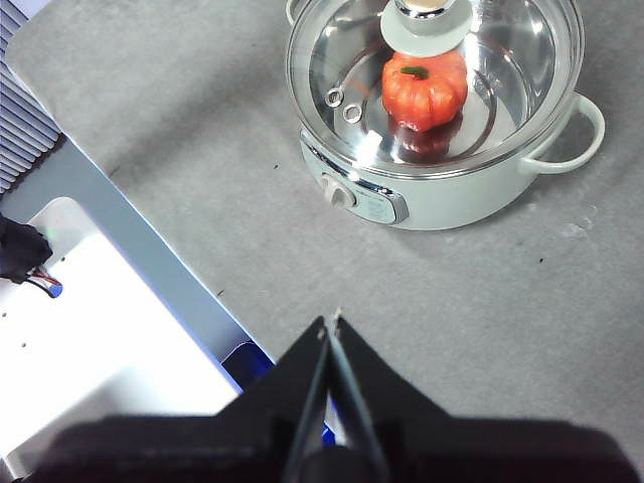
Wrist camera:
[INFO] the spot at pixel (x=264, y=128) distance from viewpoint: 21.6 in
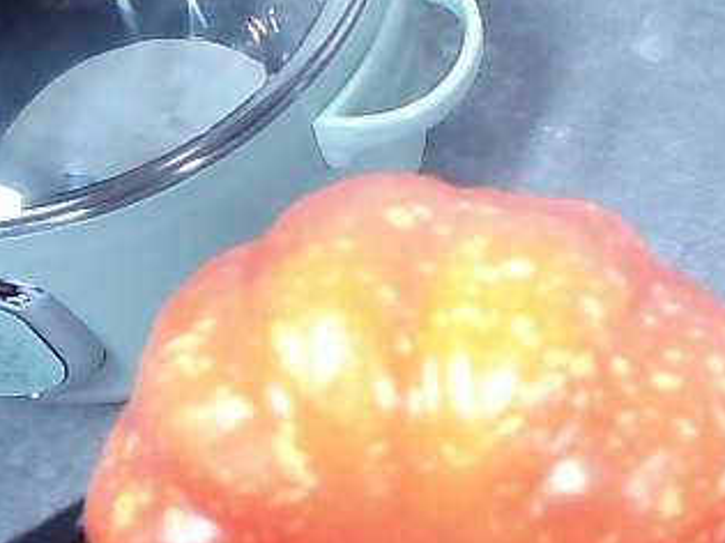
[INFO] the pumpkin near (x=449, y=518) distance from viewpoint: 3.4 in
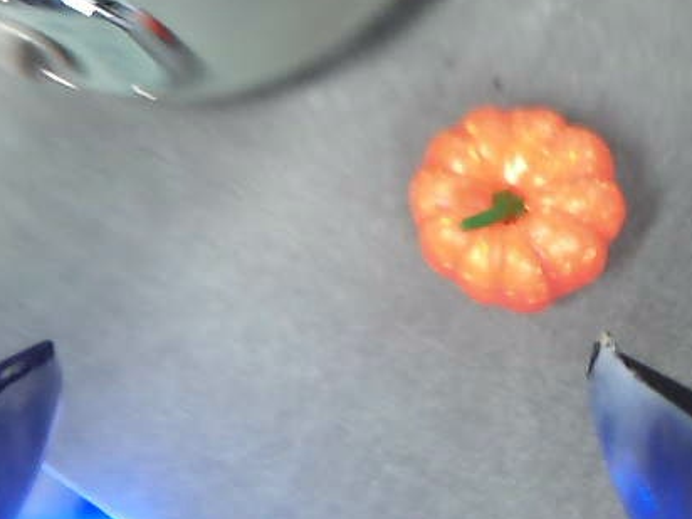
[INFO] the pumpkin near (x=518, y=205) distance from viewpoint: 11.1 in
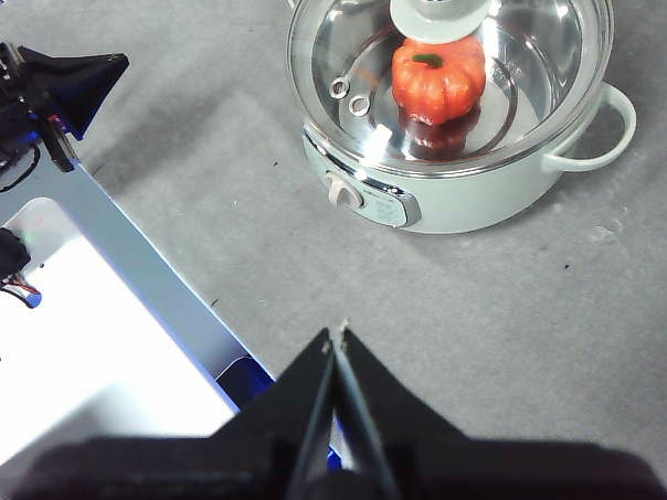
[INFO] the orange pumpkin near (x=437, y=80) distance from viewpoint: 15.6 in
